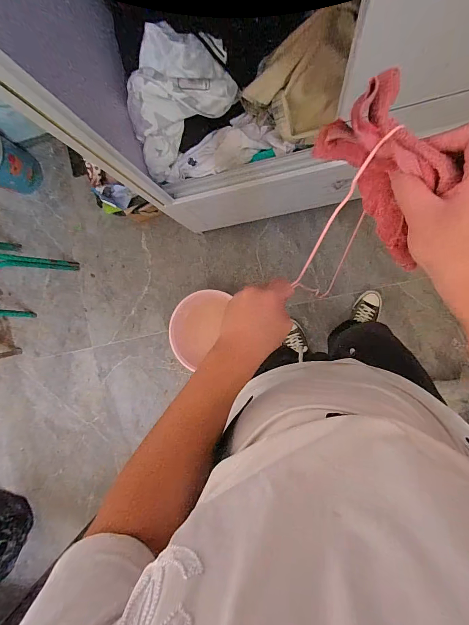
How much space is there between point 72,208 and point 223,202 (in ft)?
2.50

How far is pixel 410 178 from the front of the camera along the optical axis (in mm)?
273

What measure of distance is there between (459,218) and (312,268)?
1129mm

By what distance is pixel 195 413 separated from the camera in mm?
385

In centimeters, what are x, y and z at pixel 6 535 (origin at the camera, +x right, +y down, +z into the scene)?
(-107.5, 105.1, 148.4)

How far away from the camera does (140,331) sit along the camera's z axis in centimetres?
150.6

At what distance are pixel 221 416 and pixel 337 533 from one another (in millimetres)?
199

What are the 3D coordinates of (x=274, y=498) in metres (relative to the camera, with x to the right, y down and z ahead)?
(0.030, 0.140, 0.237)

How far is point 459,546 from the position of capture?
17.9 centimetres

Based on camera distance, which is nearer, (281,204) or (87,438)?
(281,204)

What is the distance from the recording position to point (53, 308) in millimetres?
1538

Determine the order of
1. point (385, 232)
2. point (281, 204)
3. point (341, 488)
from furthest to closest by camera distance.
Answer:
point (281, 204)
point (385, 232)
point (341, 488)

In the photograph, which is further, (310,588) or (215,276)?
(215,276)

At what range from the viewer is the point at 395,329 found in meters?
1.32

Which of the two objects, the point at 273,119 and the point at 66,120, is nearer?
the point at 66,120

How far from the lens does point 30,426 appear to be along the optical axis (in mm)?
1586

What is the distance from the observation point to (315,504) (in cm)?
23.1

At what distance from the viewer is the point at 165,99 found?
0.78 metres

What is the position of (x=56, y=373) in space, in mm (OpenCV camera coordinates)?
(-877, 303, 1556)

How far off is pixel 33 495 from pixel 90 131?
68.10 inches

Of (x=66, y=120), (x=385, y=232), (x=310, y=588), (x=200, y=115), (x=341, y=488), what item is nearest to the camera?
(x=310, y=588)

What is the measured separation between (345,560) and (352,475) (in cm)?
6.6

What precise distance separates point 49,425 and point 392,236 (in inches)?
70.27
